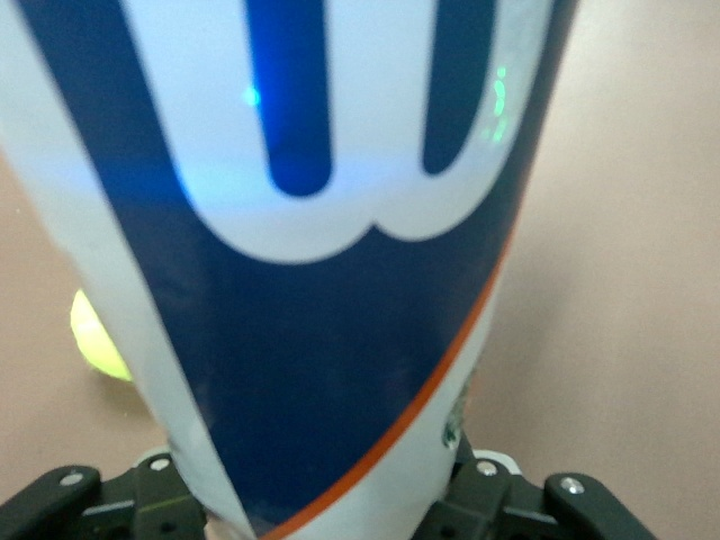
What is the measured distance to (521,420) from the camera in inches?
9.10

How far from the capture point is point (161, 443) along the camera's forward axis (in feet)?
0.713

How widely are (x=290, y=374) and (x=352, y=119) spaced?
1.34 inches

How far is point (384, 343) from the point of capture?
2.43 inches

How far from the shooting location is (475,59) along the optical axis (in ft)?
0.157

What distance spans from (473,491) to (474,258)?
0.221 ft

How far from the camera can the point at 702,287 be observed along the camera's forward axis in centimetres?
29.3

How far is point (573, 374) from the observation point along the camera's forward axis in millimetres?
249

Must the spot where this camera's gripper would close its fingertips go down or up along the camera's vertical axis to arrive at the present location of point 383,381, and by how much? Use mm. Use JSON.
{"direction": "up", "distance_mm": 46}

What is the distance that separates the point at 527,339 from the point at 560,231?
0.349 ft

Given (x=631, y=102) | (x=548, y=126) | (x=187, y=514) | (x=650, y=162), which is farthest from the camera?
(x=631, y=102)

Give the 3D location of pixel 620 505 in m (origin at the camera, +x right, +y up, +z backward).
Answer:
(0.058, -0.053, -0.098)

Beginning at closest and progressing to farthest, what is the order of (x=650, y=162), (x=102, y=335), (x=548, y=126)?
(x=102, y=335), (x=650, y=162), (x=548, y=126)

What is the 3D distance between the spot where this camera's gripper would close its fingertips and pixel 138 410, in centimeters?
12.6

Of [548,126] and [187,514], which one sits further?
[548,126]

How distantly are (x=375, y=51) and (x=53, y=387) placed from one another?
26.9cm

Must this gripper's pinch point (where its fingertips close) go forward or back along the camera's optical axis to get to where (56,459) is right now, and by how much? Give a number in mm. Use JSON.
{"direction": "forward", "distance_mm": 47}

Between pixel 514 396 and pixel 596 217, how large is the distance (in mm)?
177

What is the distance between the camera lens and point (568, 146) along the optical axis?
39.8cm

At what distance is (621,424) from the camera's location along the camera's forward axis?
231 mm

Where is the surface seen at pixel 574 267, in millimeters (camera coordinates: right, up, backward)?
(147, 5, -302)

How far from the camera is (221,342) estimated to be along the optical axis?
0.185 ft

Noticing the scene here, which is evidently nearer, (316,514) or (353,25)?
(353,25)

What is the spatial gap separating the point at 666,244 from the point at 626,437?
16.6cm

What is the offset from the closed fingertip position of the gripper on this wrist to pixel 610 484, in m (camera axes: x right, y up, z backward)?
(0.131, -0.040, -0.047)

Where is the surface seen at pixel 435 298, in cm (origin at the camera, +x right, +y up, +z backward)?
(1.0, -0.3, -6.2)
